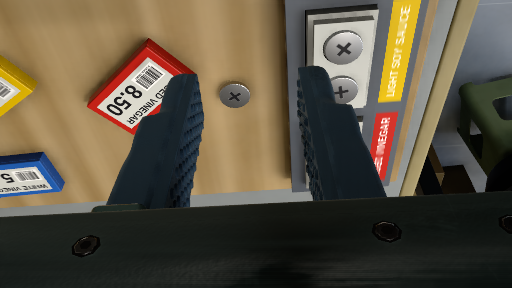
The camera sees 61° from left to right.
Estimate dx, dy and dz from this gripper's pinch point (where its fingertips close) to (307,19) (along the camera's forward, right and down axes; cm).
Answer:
(10.7, 3.5, -5.9)

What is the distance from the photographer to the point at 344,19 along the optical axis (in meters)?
0.267

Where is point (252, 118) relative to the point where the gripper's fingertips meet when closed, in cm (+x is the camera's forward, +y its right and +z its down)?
(20.0, 0.0, -0.2)

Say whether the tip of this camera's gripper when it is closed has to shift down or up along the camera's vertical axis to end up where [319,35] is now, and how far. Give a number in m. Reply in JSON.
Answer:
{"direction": "up", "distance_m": 0.049}

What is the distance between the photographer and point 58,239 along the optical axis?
0.244 ft

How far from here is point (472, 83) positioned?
145.1cm

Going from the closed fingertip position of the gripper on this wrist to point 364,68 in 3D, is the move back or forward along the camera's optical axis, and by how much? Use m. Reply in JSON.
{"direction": "forward", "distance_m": 0.127}

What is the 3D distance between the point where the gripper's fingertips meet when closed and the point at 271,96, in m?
0.185

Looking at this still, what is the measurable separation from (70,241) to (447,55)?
1.083 ft

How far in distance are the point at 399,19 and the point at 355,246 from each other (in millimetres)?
242

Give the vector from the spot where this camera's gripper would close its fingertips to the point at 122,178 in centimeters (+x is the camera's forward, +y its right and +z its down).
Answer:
(-5.5, -3.1, 2.8)

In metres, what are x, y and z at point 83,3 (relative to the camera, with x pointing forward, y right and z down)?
(0.287, -0.115, -0.094)

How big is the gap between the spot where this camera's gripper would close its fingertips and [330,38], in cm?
12.8

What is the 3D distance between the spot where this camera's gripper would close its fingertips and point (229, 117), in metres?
0.200

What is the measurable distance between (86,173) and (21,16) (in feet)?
0.537

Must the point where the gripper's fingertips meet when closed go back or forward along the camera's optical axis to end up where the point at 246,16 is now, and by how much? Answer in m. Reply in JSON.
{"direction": "forward", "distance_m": 0.133}

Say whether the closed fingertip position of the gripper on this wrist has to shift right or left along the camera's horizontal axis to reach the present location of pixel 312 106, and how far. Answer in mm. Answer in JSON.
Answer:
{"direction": "right", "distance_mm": 20}

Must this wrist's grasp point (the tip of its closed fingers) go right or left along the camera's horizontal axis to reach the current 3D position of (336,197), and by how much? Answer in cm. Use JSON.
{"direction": "right", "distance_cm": 2.1}

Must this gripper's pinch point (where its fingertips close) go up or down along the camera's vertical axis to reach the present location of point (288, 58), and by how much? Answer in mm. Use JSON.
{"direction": "up", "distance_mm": 40}

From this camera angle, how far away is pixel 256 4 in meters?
0.289
